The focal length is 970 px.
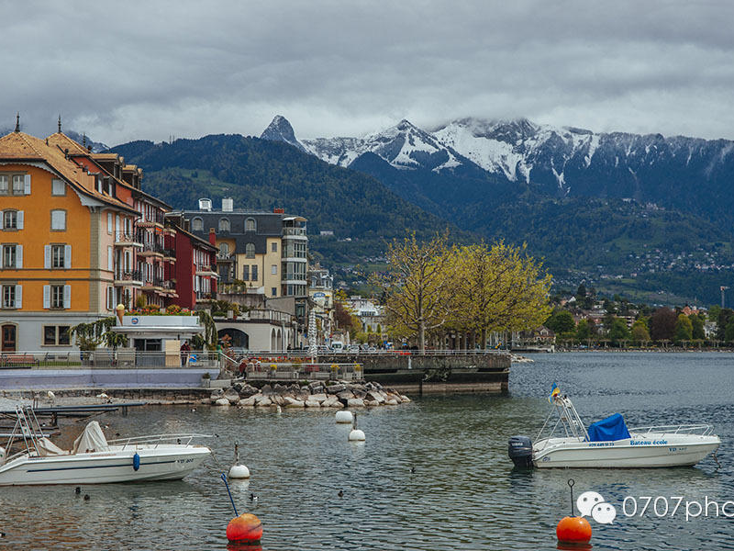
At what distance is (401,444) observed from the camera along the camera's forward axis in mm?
55226

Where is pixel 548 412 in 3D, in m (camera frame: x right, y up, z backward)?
(14.18, -10.74, -75.73)

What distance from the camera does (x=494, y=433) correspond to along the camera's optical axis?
6073 centimetres

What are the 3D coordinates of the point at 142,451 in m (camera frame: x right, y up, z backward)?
(-9.60, -7.52, -41.68)

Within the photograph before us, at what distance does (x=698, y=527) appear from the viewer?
3442 centimetres

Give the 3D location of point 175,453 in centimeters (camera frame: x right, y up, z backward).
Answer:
(-821, -762, -4179)

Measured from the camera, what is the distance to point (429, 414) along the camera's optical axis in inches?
2852

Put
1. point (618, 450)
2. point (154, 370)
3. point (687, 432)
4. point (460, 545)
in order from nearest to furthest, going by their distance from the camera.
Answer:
point (460, 545)
point (618, 450)
point (687, 432)
point (154, 370)

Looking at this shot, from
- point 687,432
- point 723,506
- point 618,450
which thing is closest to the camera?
point 723,506

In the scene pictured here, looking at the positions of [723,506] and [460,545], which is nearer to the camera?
[460,545]

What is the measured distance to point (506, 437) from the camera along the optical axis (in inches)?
2312

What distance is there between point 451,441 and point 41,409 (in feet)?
78.3

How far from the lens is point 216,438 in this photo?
55.1 meters

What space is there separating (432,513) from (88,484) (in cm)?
1481

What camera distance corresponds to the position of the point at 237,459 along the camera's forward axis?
43.1 meters

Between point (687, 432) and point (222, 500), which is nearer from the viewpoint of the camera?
point (222, 500)

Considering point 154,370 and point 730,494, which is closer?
point 730,494

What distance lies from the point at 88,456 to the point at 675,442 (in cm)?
2693

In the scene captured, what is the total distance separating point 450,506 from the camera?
1487 inches

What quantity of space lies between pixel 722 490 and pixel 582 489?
614 cm

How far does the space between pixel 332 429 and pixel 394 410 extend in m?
14.1

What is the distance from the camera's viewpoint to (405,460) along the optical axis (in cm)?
4919

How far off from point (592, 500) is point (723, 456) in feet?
54.2
